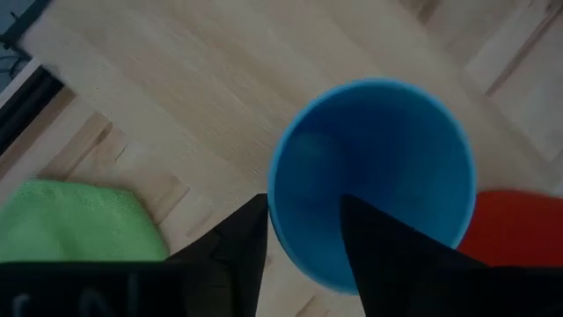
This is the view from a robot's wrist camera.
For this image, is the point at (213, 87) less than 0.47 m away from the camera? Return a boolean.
True
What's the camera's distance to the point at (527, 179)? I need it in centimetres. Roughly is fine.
Around 21 cm.
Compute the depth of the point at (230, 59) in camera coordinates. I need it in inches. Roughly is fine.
About 8 in.
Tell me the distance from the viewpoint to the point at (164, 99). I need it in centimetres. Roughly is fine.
19 cm or so.
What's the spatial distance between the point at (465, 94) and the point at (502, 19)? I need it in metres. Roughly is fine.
I'd say 0.25 m.
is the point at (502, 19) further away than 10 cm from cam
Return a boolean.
True
